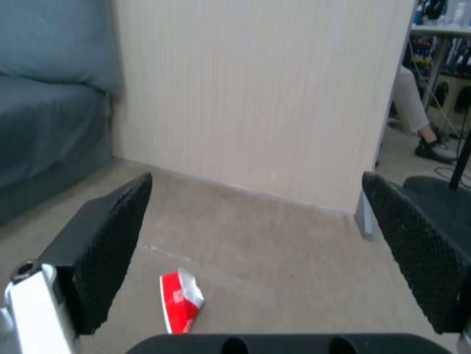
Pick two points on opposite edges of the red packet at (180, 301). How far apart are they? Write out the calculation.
Actual size: about 10.5 cm
Edge pixels: (162, 304), (203, 298)
Size in pixels = sqrt((203 - 162)^2 + (304 - 298)^2) = 41 px
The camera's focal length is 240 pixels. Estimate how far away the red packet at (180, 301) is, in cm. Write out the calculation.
Depth = focal length * actual size / size in pixels = 240 * 10.5 / 41 = 61.5 cm
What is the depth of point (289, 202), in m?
1.097
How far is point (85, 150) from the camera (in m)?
1.017
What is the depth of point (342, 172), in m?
1.011
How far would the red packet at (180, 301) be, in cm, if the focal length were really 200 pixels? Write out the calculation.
Depth = focal length * actual size / size in pixels = 200 * 10.5 / 41 = 51.2 cm
